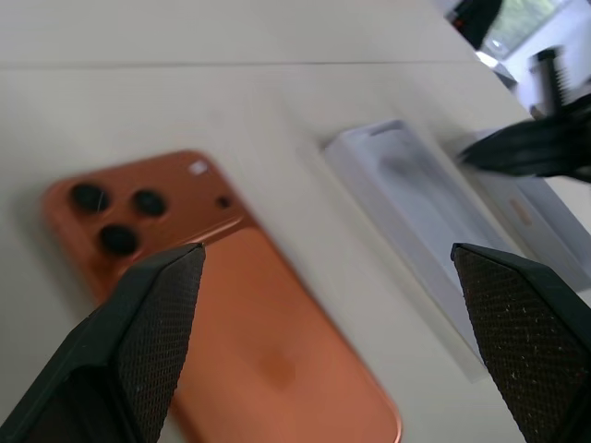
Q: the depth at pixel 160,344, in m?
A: It's roughly 0.071 m from the lens.
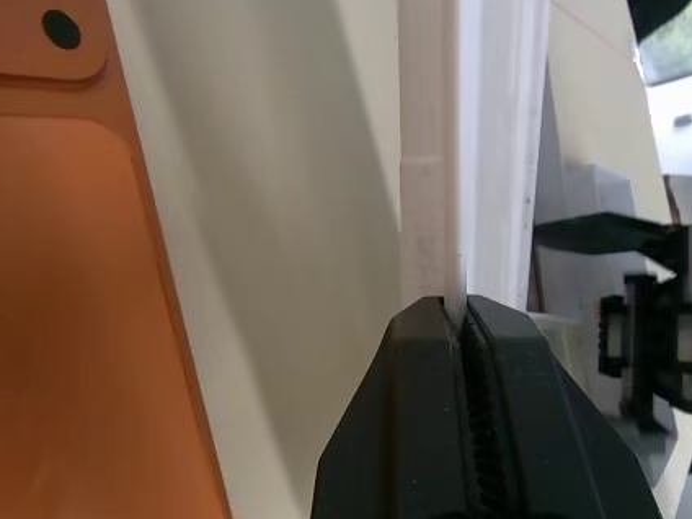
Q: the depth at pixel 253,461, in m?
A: It's roughly 0.172 m from the lens.
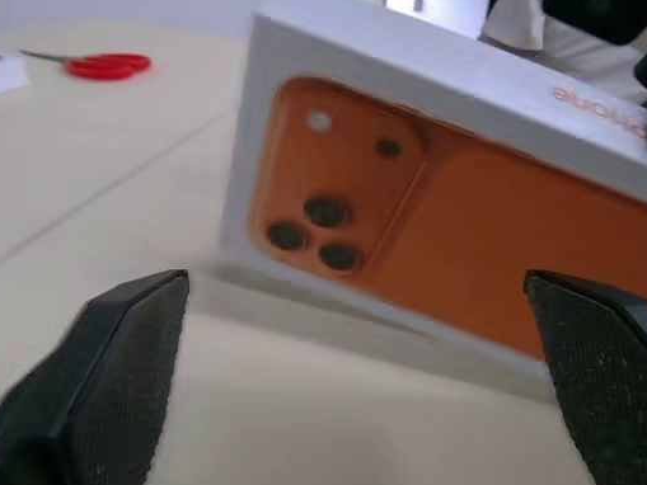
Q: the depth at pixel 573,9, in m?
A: It's roughly 0.200 m from the lens.
